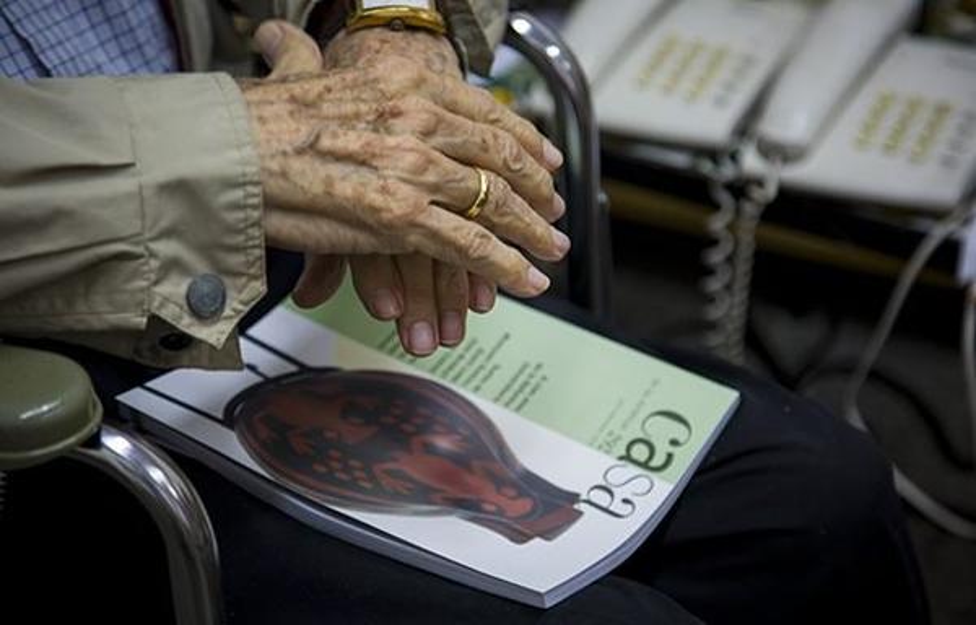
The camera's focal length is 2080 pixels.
(1) What's the camera depth reading for the chrome metal tube @ (576, 161)? Write numbers in words.
Solution: ninety-five centimetres
(2) Could you tell me how far apart the chrome metal tube @ (576, 161) and the magazine @ (451, 441) really are? Write numbers in words.
Solution: sixteen centimetres
(3) What's the depth to the coiled phone cord @ (732, 254)? Write numbers in words.
Solution: one hundred thirty-nine centimetres
